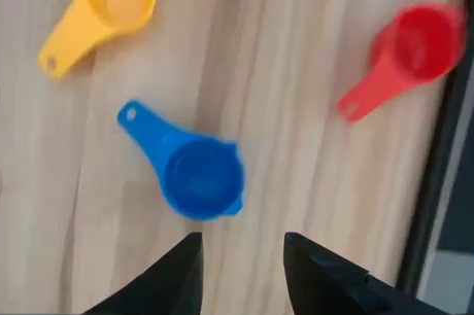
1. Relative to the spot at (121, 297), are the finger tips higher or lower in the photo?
Higher.
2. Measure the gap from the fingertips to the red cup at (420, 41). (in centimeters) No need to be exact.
38 cm.
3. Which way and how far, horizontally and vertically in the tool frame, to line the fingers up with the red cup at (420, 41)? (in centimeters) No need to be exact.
Right by 21 cm and up by 8 cm.
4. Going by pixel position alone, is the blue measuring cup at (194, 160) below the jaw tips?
No.
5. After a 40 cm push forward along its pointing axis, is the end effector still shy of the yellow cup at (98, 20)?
No.
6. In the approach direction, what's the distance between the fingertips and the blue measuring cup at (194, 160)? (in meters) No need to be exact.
0.23 m.
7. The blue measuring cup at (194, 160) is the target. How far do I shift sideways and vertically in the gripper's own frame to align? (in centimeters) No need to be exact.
Left by 3 cm and down by 4 cm.
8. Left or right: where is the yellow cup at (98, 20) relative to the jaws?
Left.
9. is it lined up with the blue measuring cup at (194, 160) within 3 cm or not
No.
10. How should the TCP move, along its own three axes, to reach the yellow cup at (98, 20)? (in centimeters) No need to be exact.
Left by 12 cm, up by 9 cm and forward by 24 cm.
